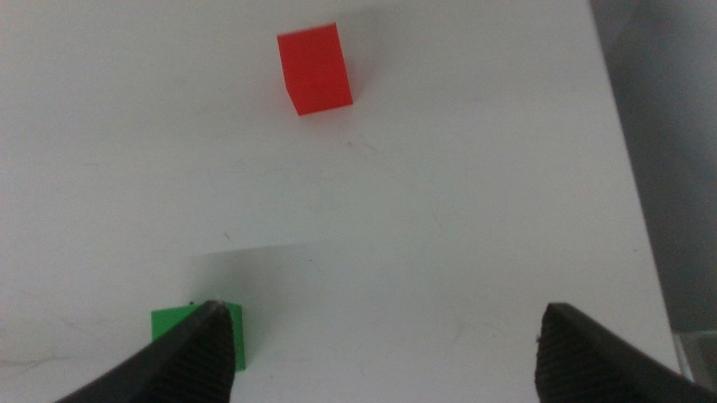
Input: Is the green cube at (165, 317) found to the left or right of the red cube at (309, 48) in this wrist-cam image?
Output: left
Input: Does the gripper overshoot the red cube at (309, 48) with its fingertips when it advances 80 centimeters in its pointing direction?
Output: yes
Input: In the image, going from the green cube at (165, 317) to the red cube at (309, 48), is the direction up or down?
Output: up
